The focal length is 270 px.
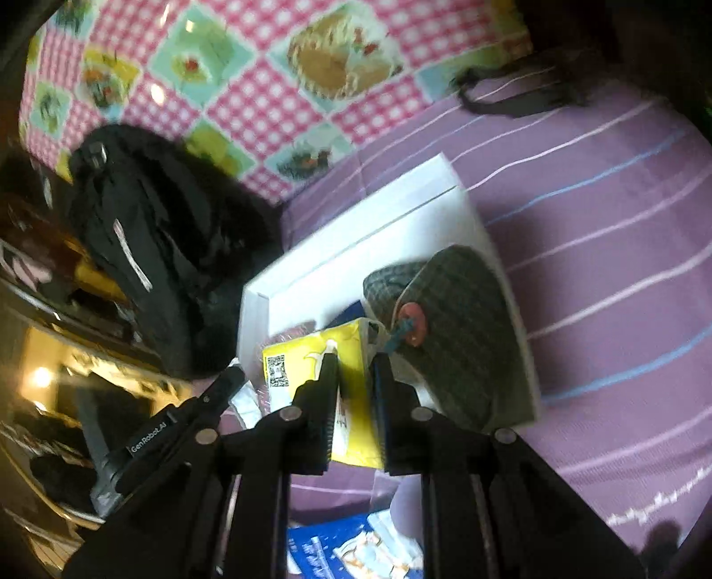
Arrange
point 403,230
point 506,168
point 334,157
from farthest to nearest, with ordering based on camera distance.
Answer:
point 334,157 > point 403,230 > point 506,168

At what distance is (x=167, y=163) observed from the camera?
0.27 m

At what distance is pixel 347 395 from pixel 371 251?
0.16 m

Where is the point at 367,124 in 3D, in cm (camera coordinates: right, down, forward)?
(1.9, -22.6, 31.7)

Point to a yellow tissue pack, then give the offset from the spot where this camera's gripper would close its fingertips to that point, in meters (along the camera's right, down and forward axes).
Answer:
[352,392], offset (-0.001, 0.004, -0.022)

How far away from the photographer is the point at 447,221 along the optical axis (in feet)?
0.67

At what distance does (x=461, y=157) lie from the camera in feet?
0.71

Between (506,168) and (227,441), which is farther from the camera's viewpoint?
(506,168)

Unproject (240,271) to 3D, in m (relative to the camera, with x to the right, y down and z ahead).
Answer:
(-0.139, -0.028, 0.318)

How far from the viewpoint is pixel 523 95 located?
6.38 inches

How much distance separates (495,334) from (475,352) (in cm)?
1.3

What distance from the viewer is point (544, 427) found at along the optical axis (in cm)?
10.8

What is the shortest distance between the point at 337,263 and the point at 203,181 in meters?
0.23

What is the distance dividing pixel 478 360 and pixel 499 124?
22.4 centimetres

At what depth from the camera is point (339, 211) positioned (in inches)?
12.64

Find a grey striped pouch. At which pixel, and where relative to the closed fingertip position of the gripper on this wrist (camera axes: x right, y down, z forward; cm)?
(463,329), offset (5.2, -1.9, -0.6)

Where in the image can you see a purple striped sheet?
(600,214)

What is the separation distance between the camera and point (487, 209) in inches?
7.20

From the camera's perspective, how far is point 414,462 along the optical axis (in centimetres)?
6.4

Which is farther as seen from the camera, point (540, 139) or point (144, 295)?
point (144, 295)
